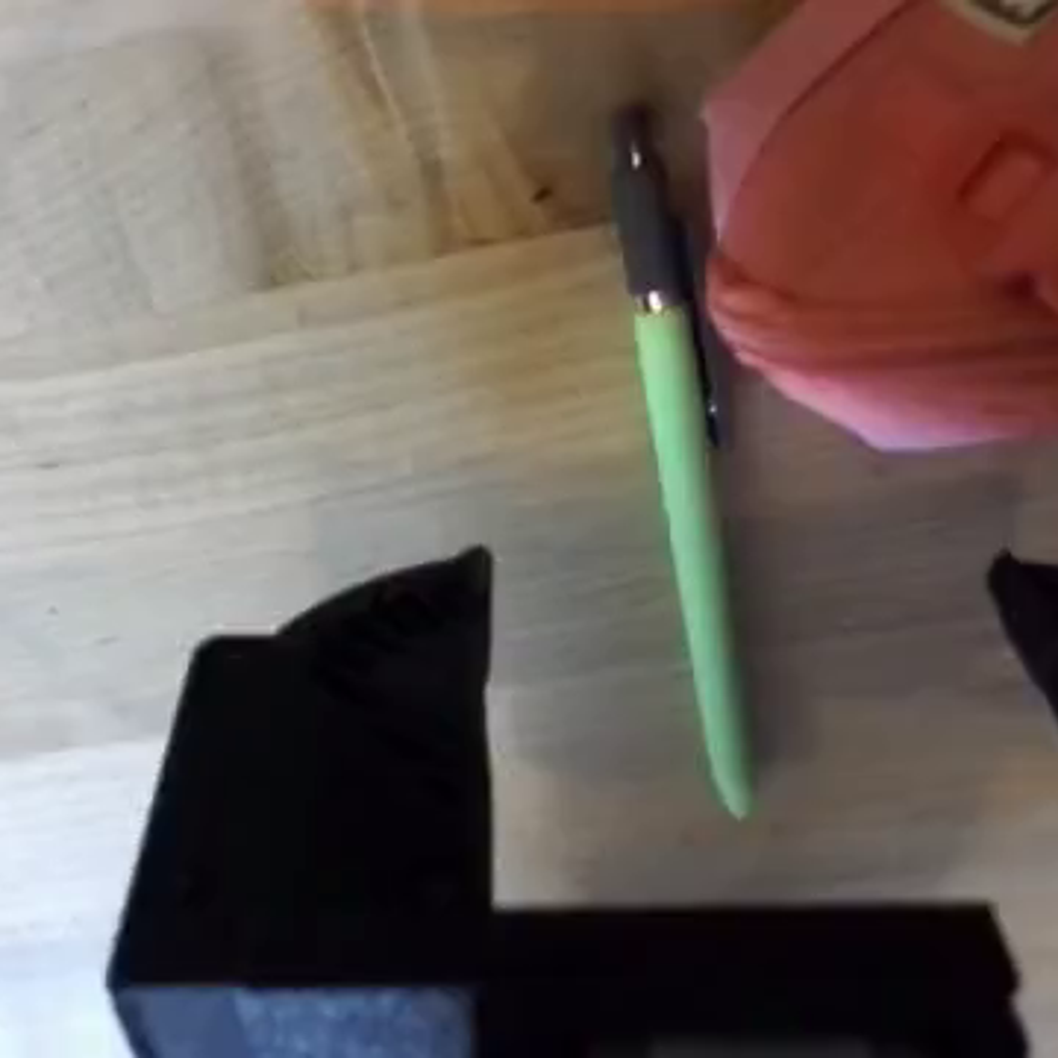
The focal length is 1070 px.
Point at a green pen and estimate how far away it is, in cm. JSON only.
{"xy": [677, 380], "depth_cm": 20.4}
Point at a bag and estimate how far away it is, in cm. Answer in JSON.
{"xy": [1050, 186], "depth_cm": 14.3}
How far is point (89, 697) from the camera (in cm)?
24.1
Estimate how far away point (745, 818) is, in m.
0.246
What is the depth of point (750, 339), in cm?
16.6
